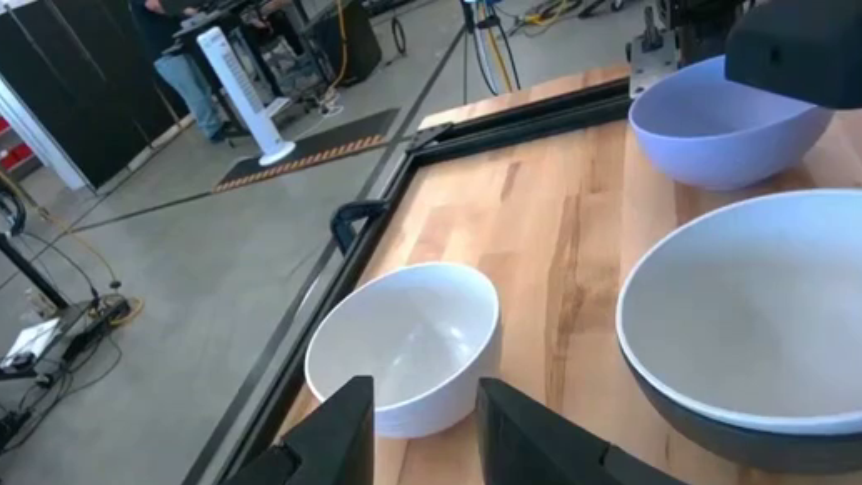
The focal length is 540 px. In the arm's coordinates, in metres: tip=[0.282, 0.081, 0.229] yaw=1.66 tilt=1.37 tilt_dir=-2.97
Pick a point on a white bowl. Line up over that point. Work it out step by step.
White bowl: at (762, 302)
Where the gripper would land: below the picture
Error right in the picture ≈ 0.165 m
Error up in the picture ≈ 0.186 m
Picture right, in the arm's axes = (cos(yaw), sin(yaw)) = (cos(1.66), sin(1.66)) = (-0.089, 0.996)
Picture up, in the arm's axes = (-sin(yaw), cos(yaw)) = (-0.996, -0.089)
Move = error right × picture right + error up × picture up = 0.165 × (-0.089, 0.996) + 0.186 × (-0.996, -0.089) = (-0.200, 0.148) m
Target = tip + move = (0.282, 0.081) + (-0.200, 0.148) = (0.082, 0.229) m
Distance to move = √((-0.200)² + 0.148²) = 0.249 m
Lined up before the move (within 0.02 m)? 0.249 ≥ 0.02, so no
